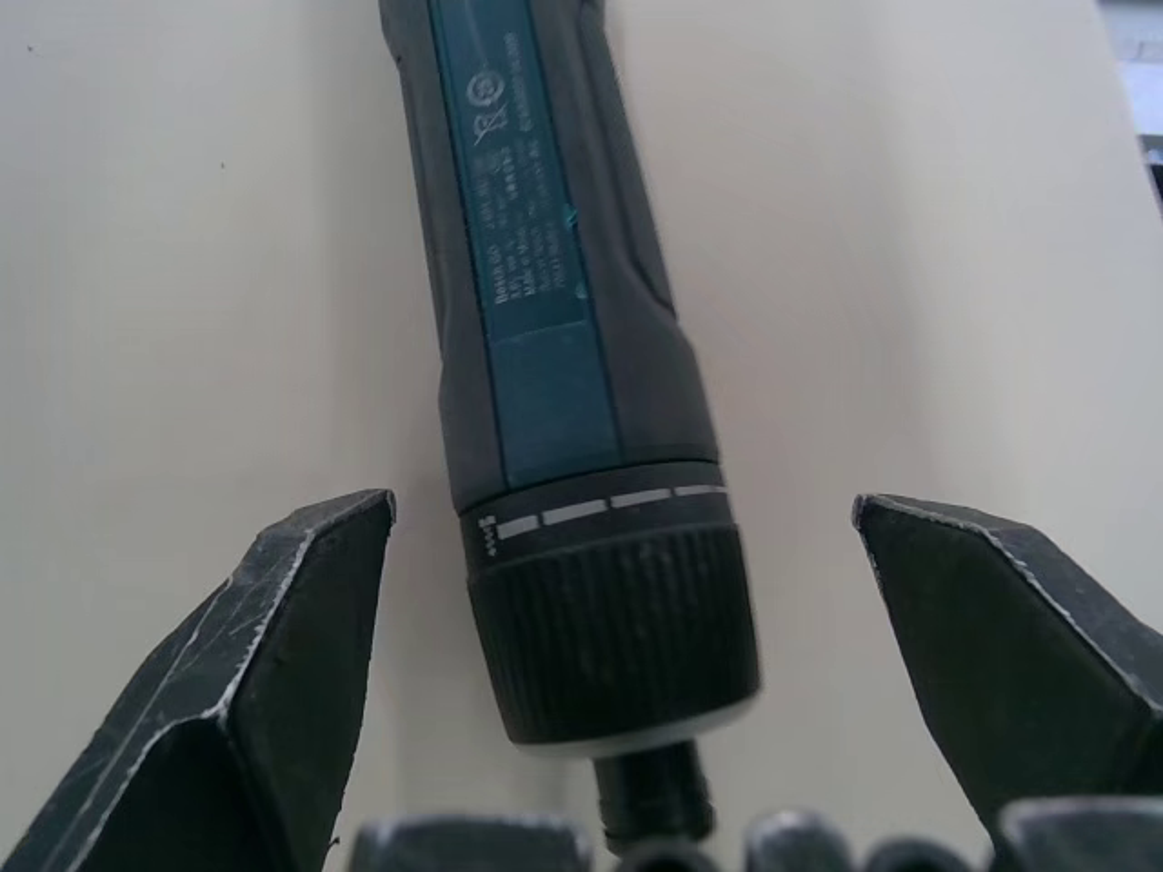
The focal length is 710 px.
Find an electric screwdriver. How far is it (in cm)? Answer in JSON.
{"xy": [611, 604], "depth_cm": 8.6}
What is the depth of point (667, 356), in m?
0.095
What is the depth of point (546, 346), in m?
0.092
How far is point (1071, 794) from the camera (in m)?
0.064
